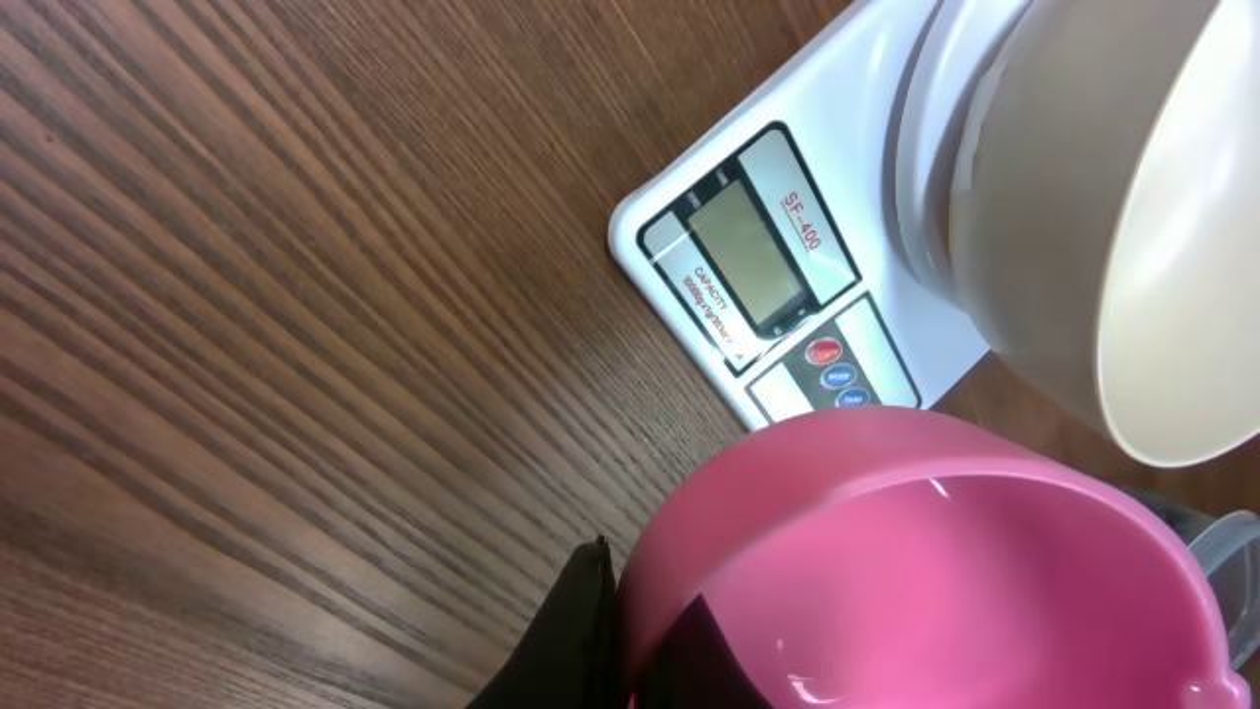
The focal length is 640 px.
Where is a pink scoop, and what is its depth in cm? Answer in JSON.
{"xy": [926, 572], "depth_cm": 9.5}
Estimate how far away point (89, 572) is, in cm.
18.1
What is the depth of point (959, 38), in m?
0.181
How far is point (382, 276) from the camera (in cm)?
18.1
